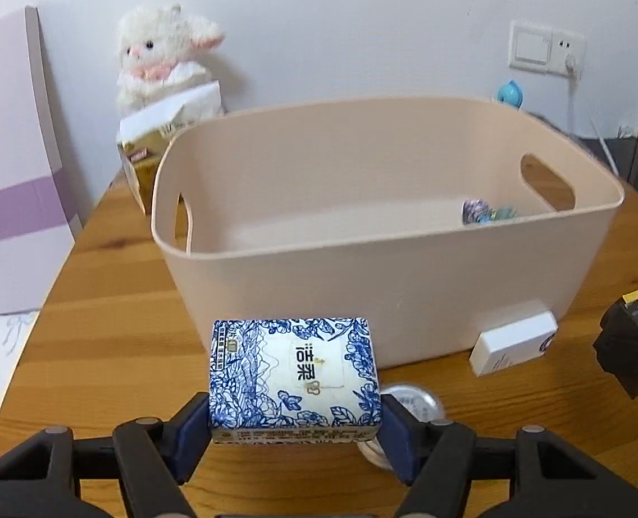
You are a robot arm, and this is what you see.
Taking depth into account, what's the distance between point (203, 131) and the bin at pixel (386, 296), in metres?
Around 0.212 metres.
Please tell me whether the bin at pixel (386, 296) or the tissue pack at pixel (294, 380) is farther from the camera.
The bin.
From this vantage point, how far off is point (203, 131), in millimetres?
Around 323 millimetres.
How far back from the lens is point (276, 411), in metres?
Around 0.131 metres.
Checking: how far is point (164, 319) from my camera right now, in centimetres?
Around 31.6 centimetres.
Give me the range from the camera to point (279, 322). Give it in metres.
Around 0.156 metres.
